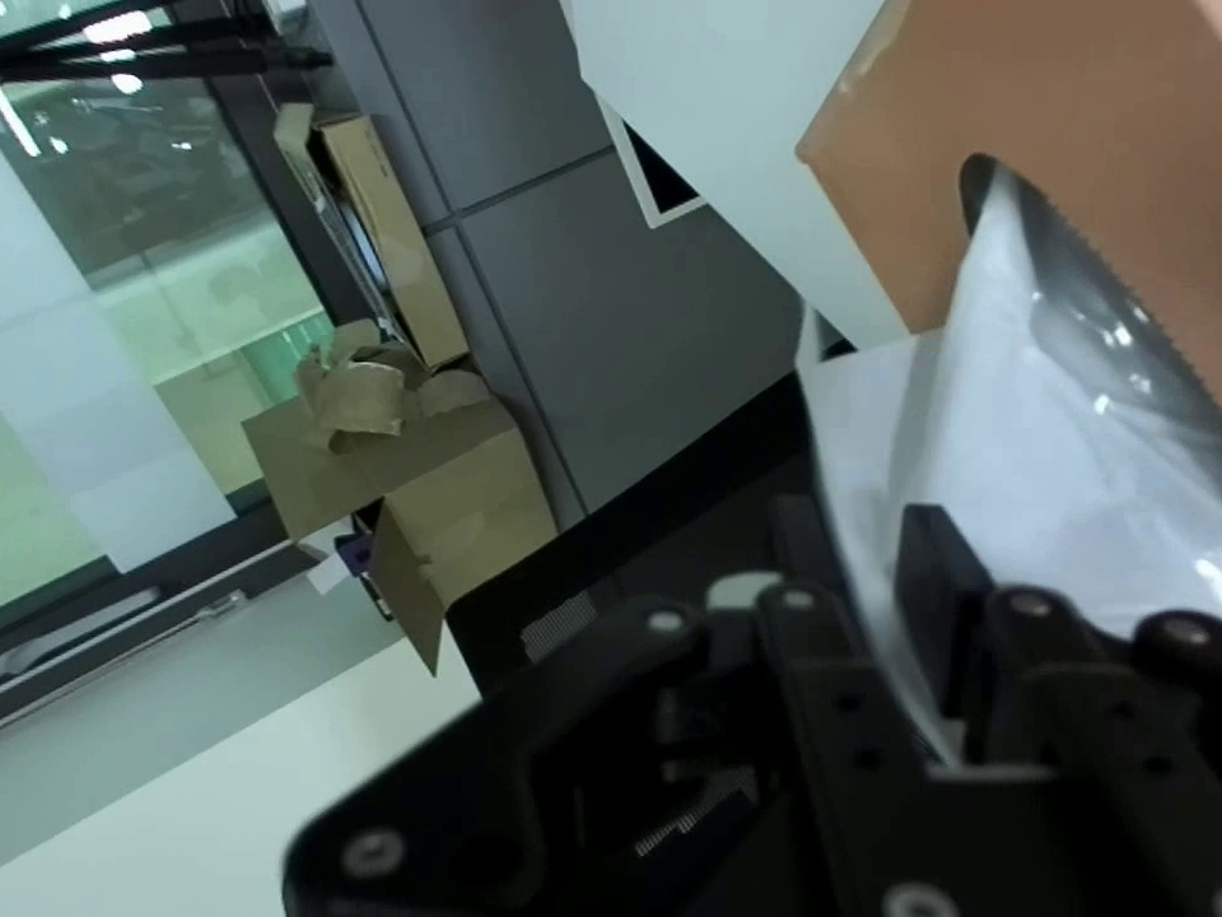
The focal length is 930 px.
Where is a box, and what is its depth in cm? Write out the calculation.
Location: (332, 150)
Endpoints: (308, 105), (454, 360)
Apparent size = √((454 − 308)² + (360 − 105)²) = 294 px
Actual size ≈ 37.4 cm
Depth = focal length × actual size / apparent size = 930 × 37.4 / 294 = 118.3 cm
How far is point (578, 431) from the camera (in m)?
1.448
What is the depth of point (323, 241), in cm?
164.1
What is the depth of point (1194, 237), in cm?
15.6
